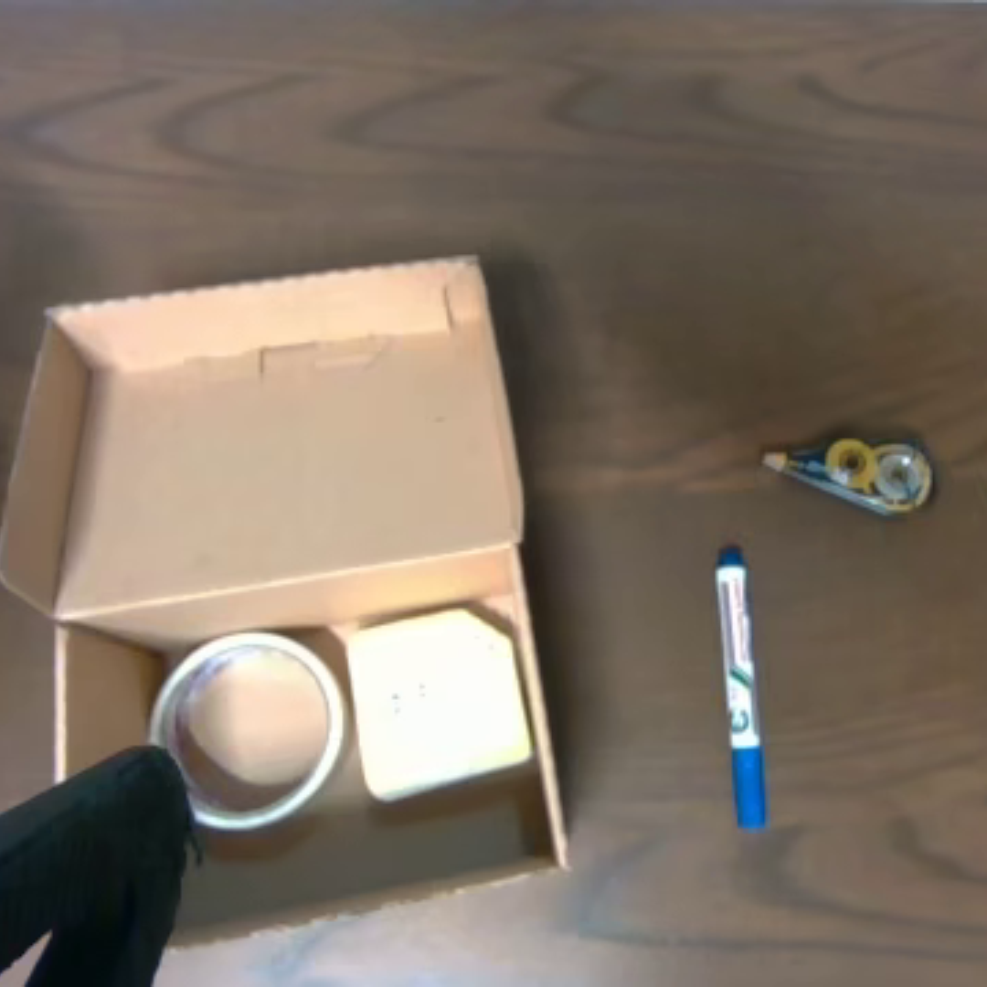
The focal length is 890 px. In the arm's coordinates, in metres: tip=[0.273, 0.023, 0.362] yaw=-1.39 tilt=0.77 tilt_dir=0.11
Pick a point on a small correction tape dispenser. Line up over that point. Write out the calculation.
Small correction tape dispenser: at (856, 475)
Going straight down, the gripper lands at: (568, 802)
Gap right in the picture ≈ 0.157 m
Gap up in the picture ≈ 0.174 m
Picture right, in the arm's axes = (cos(yaw), sin(yaw)) = (cos(-1.39), sin(-1.39)) = (0.180, -0.984)
Picture up, in the arm's axes = (-sin(yaw), cos(yaw)) = (0.984, 0.180)
Move = gap right · picture right + gap up · picture up = 0.157 · (0.180, -0.984) + 0.174 · (0.984, 0.180) = (0.199, -0.123) m
Goal = tip + move = (0.273, 0.023) + (0.199, -0.123) = (0.472, -0.100) m
Length of the move = √(0.199² + (-0.123)²) = 0.234 m
Lined up to begin with (within 0.02 m)? 0.234 ≥ 0.02, so no
